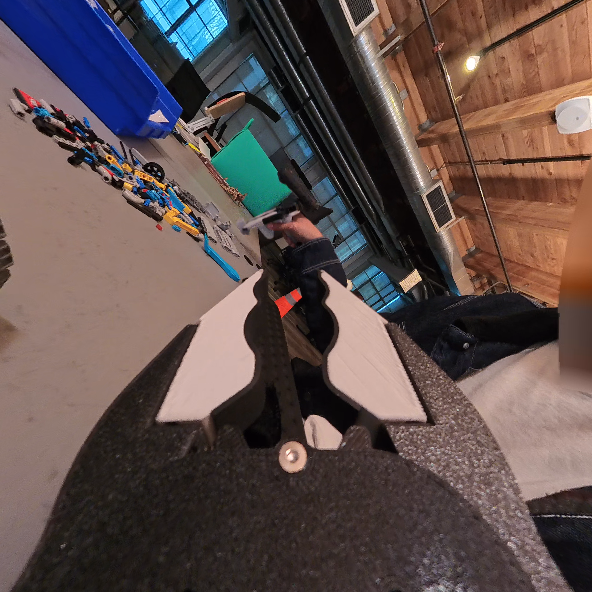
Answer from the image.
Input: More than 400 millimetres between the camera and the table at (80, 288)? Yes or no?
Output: No.
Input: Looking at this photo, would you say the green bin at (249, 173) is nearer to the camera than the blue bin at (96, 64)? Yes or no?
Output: No.
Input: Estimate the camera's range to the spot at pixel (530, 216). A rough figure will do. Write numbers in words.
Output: Three thousand twenty-nine millimetres.
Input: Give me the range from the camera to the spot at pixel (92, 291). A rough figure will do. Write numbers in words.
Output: One hundred seventy-six millimetres.
